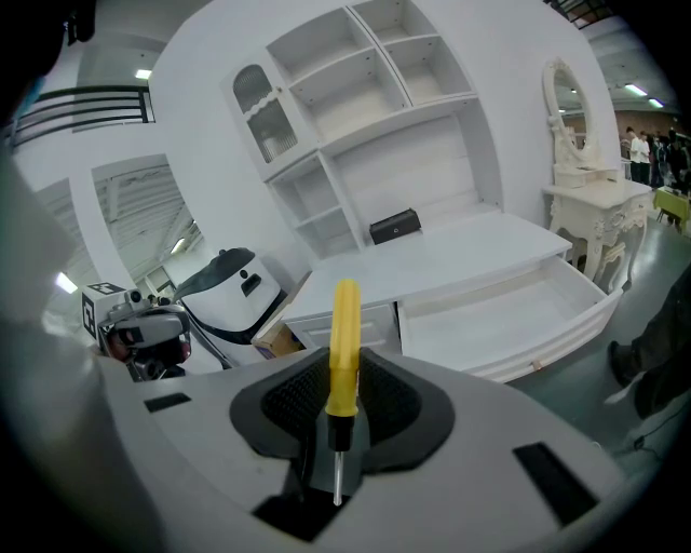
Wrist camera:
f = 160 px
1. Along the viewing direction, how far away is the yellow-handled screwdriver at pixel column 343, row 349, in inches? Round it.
Approximately 4 in
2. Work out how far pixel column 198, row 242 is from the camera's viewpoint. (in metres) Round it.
Approximately 4.13 m
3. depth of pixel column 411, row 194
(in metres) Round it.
Approximately 0.80 m
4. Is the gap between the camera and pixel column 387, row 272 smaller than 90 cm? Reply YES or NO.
YES
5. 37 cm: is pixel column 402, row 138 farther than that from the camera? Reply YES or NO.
YES
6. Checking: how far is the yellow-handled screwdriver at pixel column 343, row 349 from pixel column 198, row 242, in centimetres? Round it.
Approximately 633 cm
